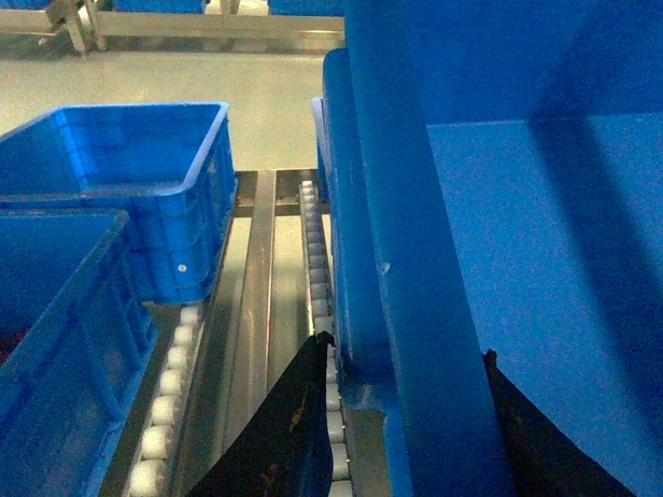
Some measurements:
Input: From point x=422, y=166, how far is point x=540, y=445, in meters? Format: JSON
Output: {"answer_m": 0.056}
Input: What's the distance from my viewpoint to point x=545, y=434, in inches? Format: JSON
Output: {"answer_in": 2.6}
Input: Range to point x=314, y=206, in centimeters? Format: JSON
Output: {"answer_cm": 71.4}
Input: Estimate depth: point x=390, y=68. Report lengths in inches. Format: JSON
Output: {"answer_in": 4.2}
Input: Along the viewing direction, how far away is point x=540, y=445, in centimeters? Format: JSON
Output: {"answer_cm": 6.4}
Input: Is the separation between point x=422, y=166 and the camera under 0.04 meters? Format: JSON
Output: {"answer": false}
